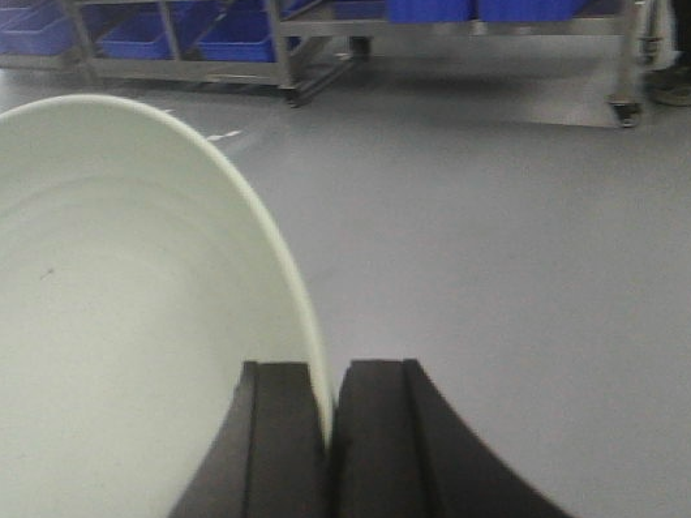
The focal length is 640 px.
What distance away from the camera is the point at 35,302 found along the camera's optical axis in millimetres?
197

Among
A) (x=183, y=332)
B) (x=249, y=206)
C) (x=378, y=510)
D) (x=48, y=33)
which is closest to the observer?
(x=378, y=510)

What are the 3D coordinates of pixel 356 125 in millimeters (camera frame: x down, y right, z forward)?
(-556, 43, 2678)

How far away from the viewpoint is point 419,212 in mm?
2034

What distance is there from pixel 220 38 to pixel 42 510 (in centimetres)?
324.6

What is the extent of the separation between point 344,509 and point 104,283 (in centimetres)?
12.8

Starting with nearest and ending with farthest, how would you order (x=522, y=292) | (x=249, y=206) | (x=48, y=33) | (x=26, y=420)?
(x=249, y=206)
(x=26, y=420)
(x=522, y=292)
(x=48, y=33)

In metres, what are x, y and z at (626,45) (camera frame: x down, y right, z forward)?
(-0.712, 0.931, 2.161)

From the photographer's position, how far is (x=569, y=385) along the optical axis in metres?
1.375

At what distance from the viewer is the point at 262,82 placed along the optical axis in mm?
3034

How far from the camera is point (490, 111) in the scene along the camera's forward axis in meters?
2.599

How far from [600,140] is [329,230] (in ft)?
3.308

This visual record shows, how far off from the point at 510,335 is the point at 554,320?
4.53 inches

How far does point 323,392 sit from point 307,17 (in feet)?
9.502

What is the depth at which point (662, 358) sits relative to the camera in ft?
4.601

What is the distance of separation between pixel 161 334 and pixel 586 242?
174.9cm

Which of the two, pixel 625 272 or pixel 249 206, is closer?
pixel 249 206

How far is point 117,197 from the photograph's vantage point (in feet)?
0.592

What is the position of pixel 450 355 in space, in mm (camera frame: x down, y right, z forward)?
(219, 237, 1495)

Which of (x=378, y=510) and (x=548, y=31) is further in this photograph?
(x=548, y=31)

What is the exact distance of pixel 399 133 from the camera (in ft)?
8.375

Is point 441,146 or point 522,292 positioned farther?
point 441,146

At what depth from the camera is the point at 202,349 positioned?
0.550ft
